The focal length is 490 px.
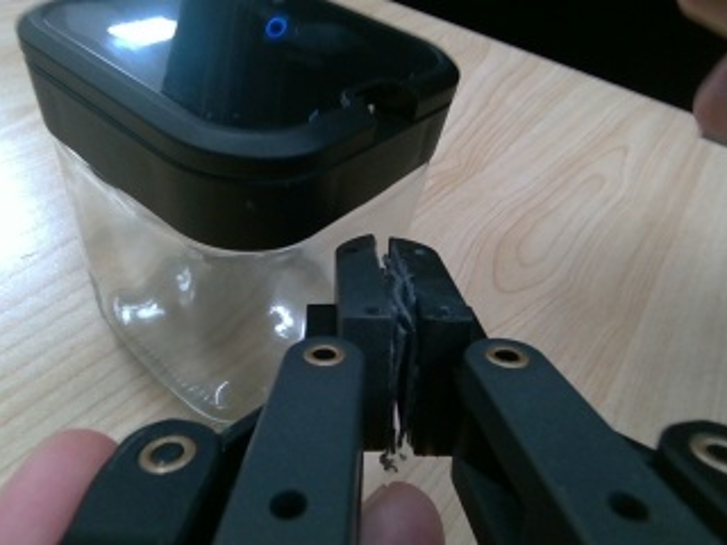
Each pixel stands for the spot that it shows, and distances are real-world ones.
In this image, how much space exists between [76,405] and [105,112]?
84mm

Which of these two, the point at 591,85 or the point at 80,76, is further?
the point at 591,85

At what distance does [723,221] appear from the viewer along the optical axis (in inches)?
10.24

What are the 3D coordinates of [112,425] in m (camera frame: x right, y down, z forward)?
(-0.066, 0.040, 0.124)

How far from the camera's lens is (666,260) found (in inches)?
8.85

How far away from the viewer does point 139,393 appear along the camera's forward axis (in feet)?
0.433

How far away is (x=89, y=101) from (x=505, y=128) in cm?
25.6

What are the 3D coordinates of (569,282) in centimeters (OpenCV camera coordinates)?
(8.2, 0.4, 20.1)

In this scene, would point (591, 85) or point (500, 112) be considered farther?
point (591, 85)

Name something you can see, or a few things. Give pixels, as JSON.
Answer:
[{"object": "black lid band", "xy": [194, 146]}]

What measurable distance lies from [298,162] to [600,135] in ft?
0.958

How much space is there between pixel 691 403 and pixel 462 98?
218mm

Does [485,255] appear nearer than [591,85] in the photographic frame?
Yes

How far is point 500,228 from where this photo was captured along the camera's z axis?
219 millimetres

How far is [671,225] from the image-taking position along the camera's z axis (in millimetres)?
247

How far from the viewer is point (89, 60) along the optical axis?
0.083 m

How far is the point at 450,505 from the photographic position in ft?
0.379

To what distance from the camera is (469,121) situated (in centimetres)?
29.2
